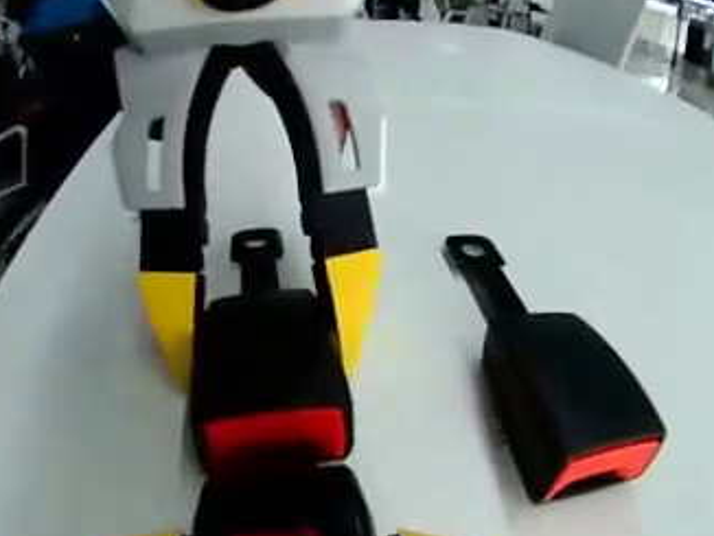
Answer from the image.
Give me the range from the camera to point <239, 305>.
Approx. 17.2 cm
What is the true 3D distance from point <198, 38> to point <193, 79>?
Approx. 2.0 cm
Report the depth value at point <16, 283>.
Approx. 22.8 cm
Tell me how far into the scene point <474, 213> sits, measured from the camera.
Approx. 29.5 cm
